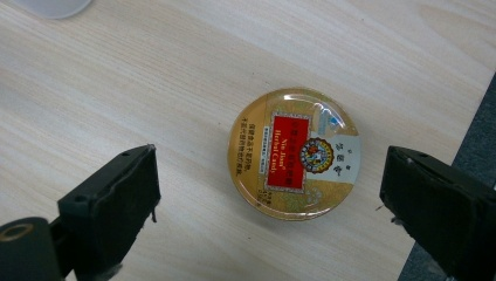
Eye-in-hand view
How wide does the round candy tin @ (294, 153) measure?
about 2.5 inches
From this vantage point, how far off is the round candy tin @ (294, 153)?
about 4.9 inches
